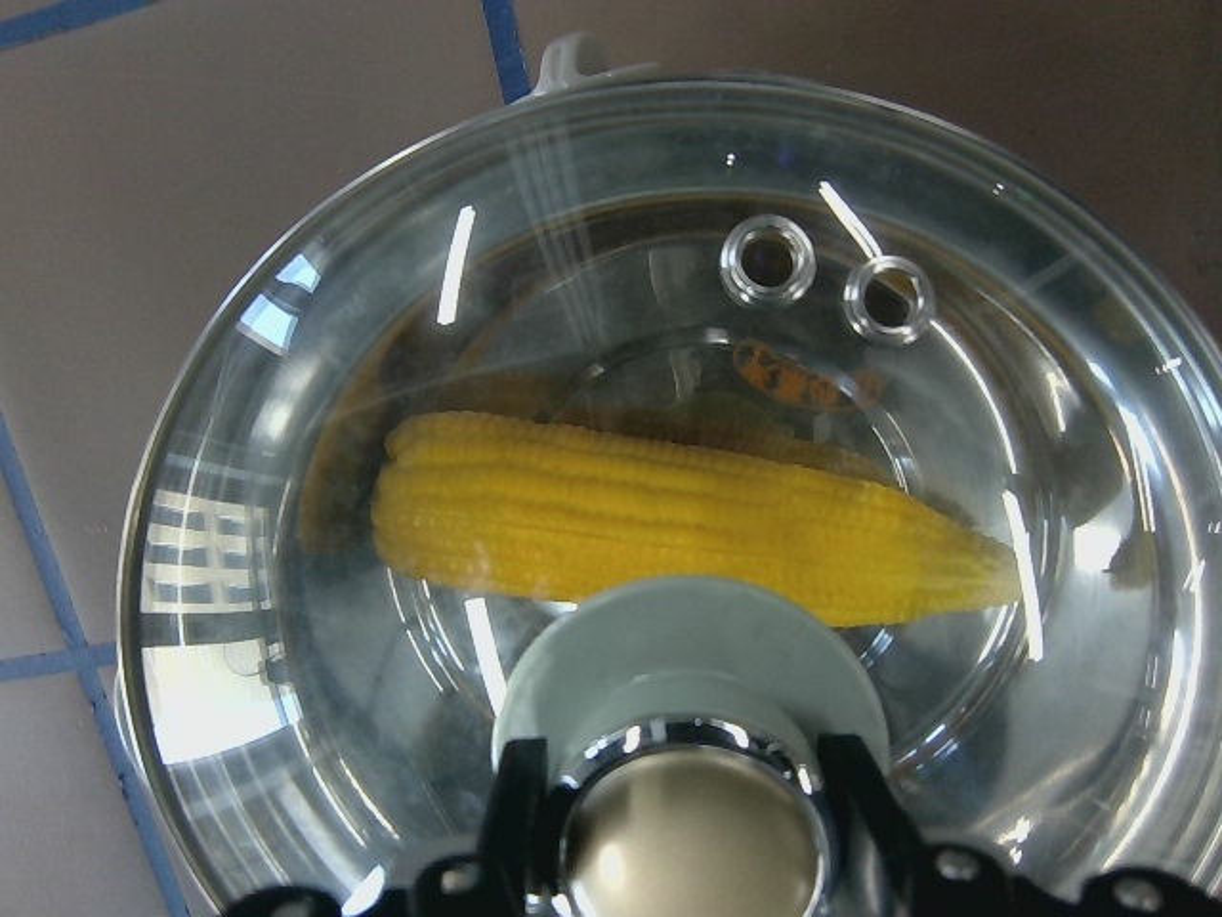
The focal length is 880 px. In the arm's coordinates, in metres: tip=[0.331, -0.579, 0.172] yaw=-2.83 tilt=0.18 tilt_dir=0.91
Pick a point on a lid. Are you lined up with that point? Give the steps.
Lid: pixel (795, 276)
Going straight down, the gripper lands at: (682, 784)
Error right in the image ~ 0.022 m
Error up in the image ~ 0.089 m
Image right, in the arm's axes = (cos(yaw), sin(yaw)) = (cos(-2.83), sin(-2.83)) = (-0.952, -0.307)
Image up, in the arm's axes = (-sin(yaw), cos(yaw)) = (0.307, -0.952)
Move = error right * image right + error up * image up = 0.022 * (-0.952, -0.307) + 0.089 * (0.307, -0.952) = (0.006, -0.091) m
Goal = tip + move = (0.331, -0.579) + (0.006, -0.091) = (0.337, -0.670) m
Length of the move = sqrt(0.006**2 + (-0.091)**2) = 0.091 m
Lined up (within 0.02 m)? 0.091 >= 0.02, so no
